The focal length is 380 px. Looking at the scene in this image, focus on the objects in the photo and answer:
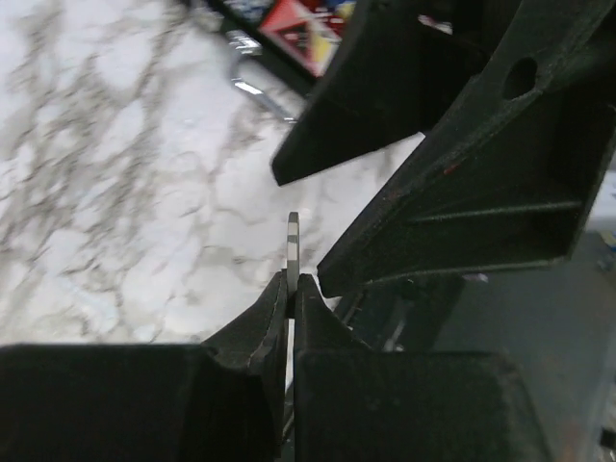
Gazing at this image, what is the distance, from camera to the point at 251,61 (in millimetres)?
426

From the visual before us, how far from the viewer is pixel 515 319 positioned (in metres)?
0.563

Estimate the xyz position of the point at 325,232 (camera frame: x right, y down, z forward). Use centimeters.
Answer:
(1.8, -0.4, 44.6)

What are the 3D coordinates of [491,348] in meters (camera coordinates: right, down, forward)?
(0.259, 0.163, 0.537)

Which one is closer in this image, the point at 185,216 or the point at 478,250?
the point at 478,250

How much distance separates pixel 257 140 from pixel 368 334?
0.262 m

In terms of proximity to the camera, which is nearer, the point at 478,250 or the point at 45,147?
the point at 478,250

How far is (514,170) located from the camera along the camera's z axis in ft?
0.365

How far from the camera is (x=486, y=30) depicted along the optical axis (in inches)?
5.05

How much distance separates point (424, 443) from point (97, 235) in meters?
0.378

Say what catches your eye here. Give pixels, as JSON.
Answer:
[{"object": "white chip", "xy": [292, 248]}]

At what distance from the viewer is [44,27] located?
34.4 cm

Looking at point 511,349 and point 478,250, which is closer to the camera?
point 478,250

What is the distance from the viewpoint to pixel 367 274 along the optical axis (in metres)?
0.125

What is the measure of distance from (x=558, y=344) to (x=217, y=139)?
0.604 meters

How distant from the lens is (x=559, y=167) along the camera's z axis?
0.360ft

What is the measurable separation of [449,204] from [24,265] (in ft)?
1.167

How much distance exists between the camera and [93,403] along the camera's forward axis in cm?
3.1
